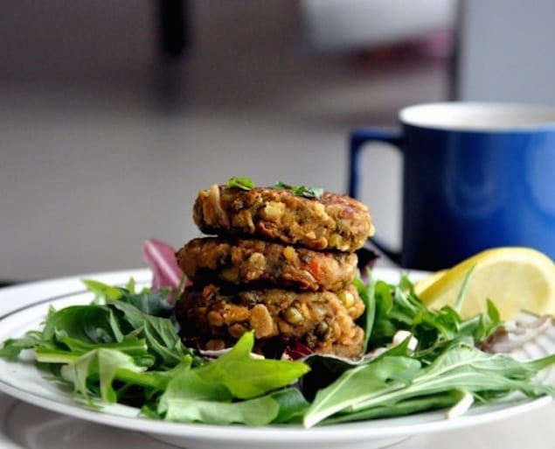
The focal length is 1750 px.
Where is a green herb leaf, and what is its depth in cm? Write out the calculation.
Location: (251, 371)
Endpoints: (198, 368), (305, 373)
Apparent size = √((305 - 198)² + (373 - 368)²) = 107 px
Physical size ≈ 3.6 cm
Depth = focal length × physical size / apparent size = 1750 × 3.6 / 107 = 58.9 cm
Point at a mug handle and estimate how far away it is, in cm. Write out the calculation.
Location: (357, 168)
Endpoints: (364, 128), (394, 263)
Apparent size = √((394 - 364)² + (263 - 128)²) = 138 px
Physical size ≈ 7.1 cm
Depth = focal length × physical size / apparent size = 1750 × 7.1 / 138 = 90.0 cm
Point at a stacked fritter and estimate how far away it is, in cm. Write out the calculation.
Location: (274, 270)
Endpoints: (180, 265), (355, 272)
Apparent size = √((355 - 180)² + (272 - 265)²) = 175 px
Physical size ≈ 6.4 cm
Depth = focal length × physical size / apparent size = 1750 × 6.4 / 175 = 64.0 cm
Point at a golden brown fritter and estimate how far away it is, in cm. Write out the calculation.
Location: (274, 318)
Endpoints: (176, 312), (361, 328)
Apparent size = √((361 - 176)² + (328 - 312)²) = 186 px
Physical size ≈ 6.8 cm
Depth = focal length × physical size / apparent size = 1750 × 6.8 / 186 = 64.0 cm
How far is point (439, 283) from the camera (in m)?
0.749
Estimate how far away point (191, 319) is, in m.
0.658
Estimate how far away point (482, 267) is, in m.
0.748
